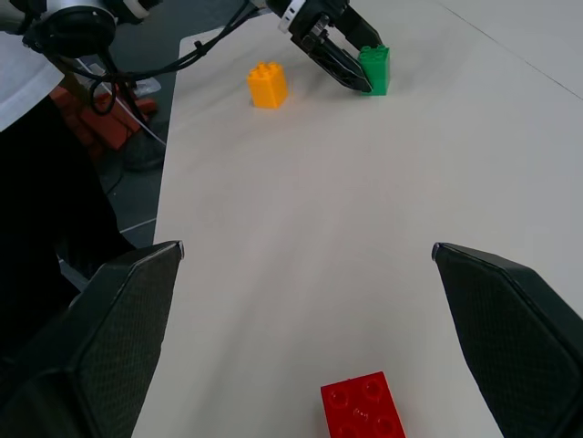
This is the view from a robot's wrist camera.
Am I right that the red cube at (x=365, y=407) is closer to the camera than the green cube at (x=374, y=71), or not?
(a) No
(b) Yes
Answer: (b)
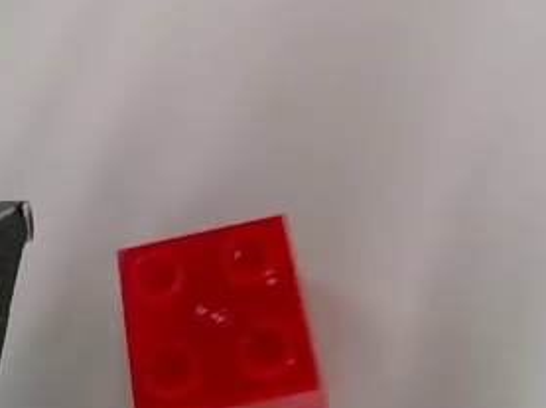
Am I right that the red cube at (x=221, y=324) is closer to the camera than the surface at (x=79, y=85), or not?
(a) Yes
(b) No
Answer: (a)
